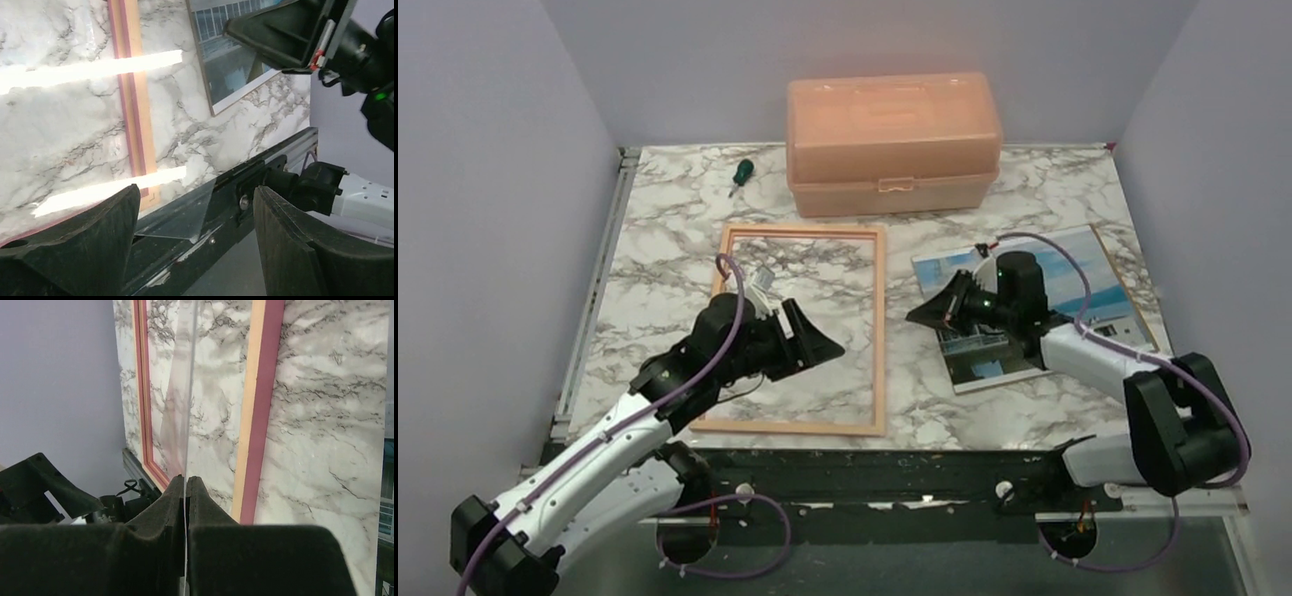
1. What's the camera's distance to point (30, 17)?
22.8 centimetres.
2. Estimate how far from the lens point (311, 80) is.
72.4 centimetres.
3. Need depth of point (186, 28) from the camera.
35.7 centimetres.
